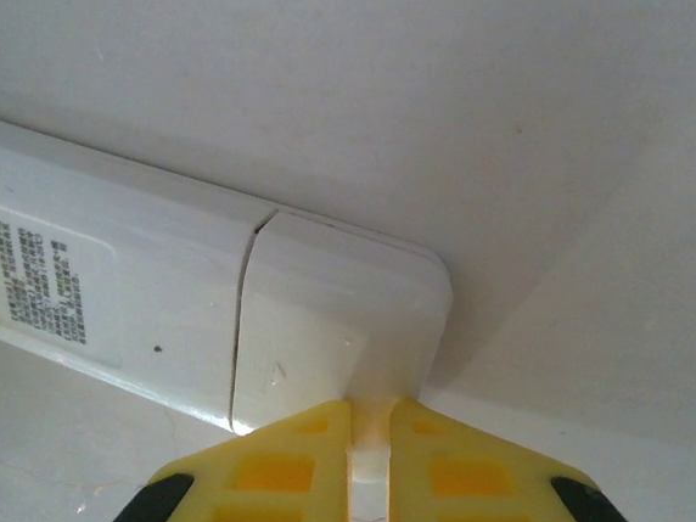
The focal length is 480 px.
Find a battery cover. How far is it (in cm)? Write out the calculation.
Location: (329, 314)
Edge pixels: (239, 316), (429, 367)
Span in the image = sqrt((429 - 239)^2 + (367 - 316)^2) = 197 px
Physical span ≈ 3.6 cm
Distance from the camera = focal length * physical span / span in the image = 480 * 3.6 / 197 = 8.8 cm
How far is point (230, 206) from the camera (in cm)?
8.9
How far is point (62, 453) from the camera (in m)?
0.156
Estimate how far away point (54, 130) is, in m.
0.104
